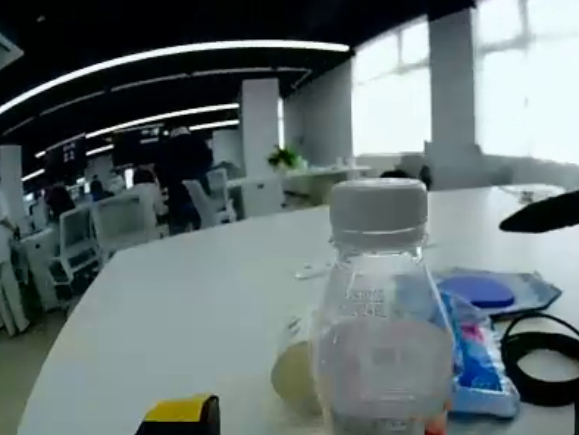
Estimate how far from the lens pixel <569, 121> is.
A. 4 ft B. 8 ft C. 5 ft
C

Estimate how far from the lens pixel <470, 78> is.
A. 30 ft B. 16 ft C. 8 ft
C

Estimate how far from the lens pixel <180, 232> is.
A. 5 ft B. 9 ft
B

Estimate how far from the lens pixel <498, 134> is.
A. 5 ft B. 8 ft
B

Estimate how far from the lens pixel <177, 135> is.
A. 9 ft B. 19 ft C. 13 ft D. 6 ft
A

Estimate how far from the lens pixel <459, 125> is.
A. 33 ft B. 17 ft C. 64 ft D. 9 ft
D

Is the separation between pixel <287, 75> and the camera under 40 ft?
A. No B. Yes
B

